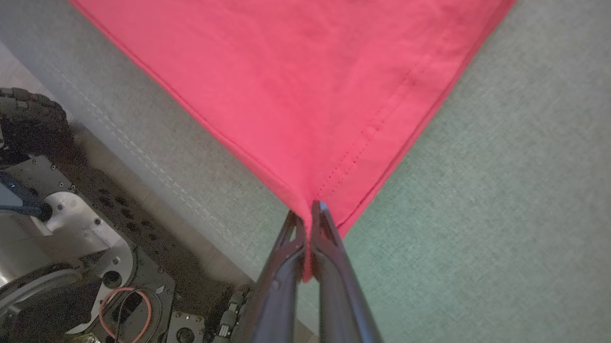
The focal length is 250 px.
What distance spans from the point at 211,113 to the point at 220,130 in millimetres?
12

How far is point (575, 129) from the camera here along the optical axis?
0.132m

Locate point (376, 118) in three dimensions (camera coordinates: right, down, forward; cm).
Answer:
(3.9, -2.9, 13.8)

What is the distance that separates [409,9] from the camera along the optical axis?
0.443 ft

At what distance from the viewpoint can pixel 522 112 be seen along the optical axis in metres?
0.134

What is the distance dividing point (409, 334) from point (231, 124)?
0.160 meters

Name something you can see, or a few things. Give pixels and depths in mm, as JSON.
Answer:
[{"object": "jersey", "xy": [305, 79], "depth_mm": 142}]

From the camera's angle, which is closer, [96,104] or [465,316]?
[465,316]

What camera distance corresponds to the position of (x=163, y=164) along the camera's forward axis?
0.516ft

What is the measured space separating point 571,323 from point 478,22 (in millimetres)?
176

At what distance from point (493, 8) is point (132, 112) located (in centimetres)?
21.5

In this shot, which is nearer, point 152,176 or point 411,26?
point 411,26

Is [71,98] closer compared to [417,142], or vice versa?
[417,142]

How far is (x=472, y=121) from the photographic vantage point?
0.135 metres

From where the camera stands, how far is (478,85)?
135 millimetres

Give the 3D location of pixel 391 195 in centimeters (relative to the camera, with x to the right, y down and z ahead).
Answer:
(4.8, 1.3, 13.7)

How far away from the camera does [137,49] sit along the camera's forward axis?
0.150 metres

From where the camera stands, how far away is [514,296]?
0.131 m
